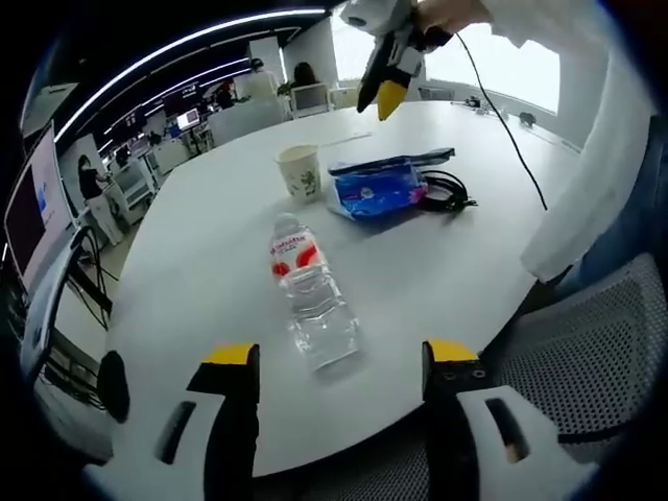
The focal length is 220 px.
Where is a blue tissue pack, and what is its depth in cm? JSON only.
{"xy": [378, 186], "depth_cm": 30.7}
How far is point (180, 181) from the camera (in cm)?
62.4
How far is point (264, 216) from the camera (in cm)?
34.3
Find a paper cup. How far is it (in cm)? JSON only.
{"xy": [300, 170], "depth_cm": 30.6}
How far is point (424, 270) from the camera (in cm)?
22.7
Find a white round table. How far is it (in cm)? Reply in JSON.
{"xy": [209, 240], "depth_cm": 31.9}
